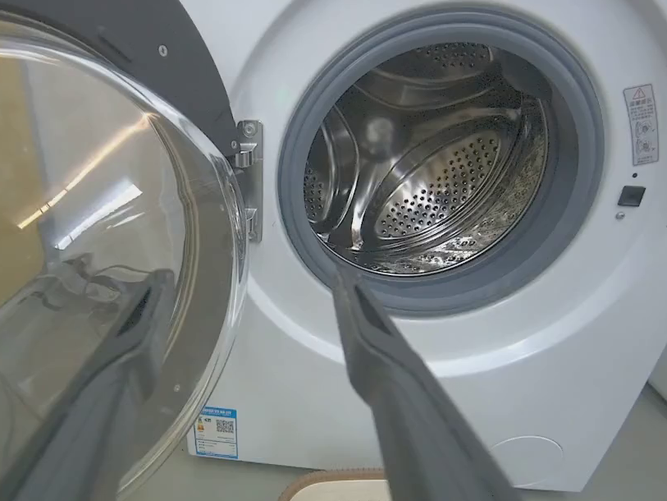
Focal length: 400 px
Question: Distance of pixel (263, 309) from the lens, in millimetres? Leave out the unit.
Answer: 496

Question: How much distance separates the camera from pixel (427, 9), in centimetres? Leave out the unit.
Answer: 39.4

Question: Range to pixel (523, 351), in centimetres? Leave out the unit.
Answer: 53.6

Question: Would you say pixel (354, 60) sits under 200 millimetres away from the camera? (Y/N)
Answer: N

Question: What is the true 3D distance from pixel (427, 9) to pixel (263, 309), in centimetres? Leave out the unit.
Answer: 36.2

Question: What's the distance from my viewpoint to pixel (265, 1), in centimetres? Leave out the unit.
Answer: 36.4

